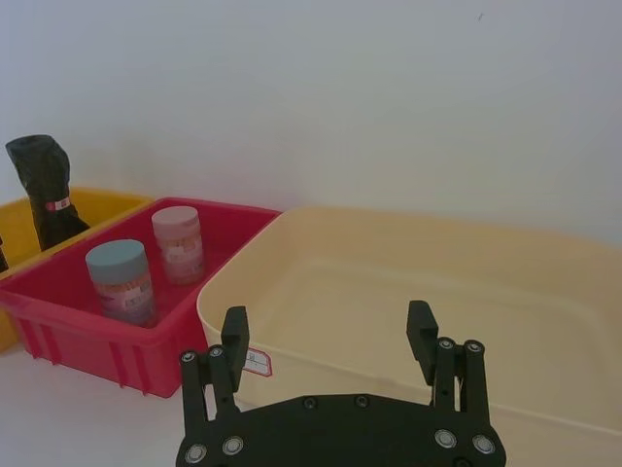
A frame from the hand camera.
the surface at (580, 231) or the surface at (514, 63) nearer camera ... The surface at (514, 63).
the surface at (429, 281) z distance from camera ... 44 cm.
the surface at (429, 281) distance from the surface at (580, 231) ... 16 cm.
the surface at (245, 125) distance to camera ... 46 cm.
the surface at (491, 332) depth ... 37 cm.
